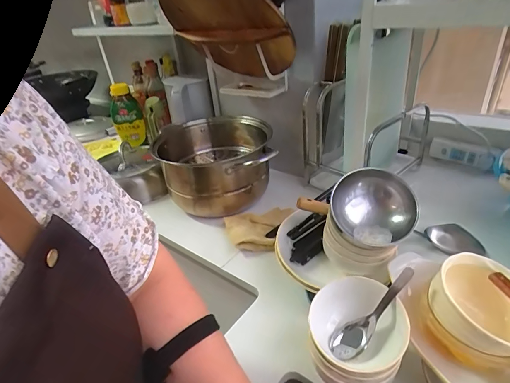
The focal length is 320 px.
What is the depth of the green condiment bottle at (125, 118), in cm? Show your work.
Edge pixels: (118, 83), (135, 147)
True span parallel to the image plane ≈ 21.3 cm
Apparent span = √((135 - 118)² + (147 - 83)²) = 66 px
Depth = focal length · true span / apparent span = 320 · 21.3 / 66 = 103.3 cm
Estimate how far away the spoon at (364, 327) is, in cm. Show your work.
Edge pixels: (329, 348), (413, 273)
True span parallel to the image plane ≈ 13.7 cm
Apparent span = √((413 - 329)² + (348 - 273)²) = 113 px
Depth = focal length · true span / apparent span = 320 · 13.7 / 113 = 38.8 cm
